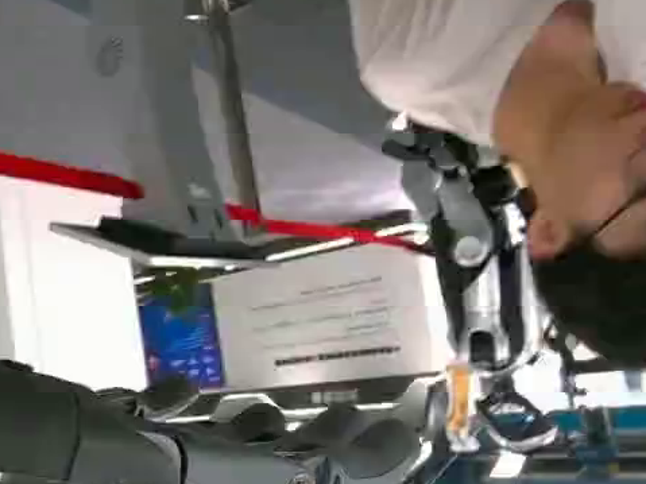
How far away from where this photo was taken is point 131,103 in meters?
1.325

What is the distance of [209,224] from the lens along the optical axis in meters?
1.341

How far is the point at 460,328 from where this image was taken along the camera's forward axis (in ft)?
5.570

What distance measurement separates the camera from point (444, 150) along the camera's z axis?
1.748m

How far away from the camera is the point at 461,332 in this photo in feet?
5.569

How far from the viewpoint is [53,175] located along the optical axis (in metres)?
1.197
